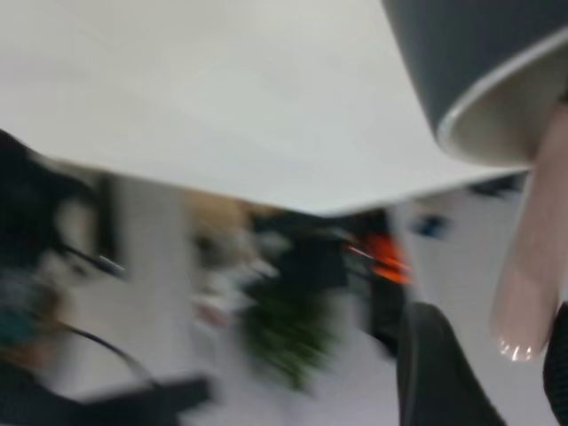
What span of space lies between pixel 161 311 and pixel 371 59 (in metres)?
1.469

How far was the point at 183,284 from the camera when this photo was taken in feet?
5.593

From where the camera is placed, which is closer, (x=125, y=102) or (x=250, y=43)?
(x=250, y=43)

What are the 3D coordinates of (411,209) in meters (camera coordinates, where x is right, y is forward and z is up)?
(0.331, 1.483, 0.028)

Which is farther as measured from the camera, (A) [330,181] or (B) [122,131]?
(A) [330,181]

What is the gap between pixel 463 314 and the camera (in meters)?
1.402

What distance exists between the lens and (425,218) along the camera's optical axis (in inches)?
56.82

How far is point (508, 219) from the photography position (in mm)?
1340

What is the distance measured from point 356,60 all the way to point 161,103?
106mm

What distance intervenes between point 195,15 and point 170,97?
75 mm

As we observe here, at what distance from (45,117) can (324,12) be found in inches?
6.30

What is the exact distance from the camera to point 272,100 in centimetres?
31.2

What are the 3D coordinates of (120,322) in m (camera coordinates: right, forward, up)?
(-0.471, 1.518, -0.287)

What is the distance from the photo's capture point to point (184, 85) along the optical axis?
0.912ft

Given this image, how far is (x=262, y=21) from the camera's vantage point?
23.1 cm

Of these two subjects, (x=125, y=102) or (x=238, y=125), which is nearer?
(x=125, y=102)

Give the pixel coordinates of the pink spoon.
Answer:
(531, 266)

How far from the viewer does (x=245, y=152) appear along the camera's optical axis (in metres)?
0.395
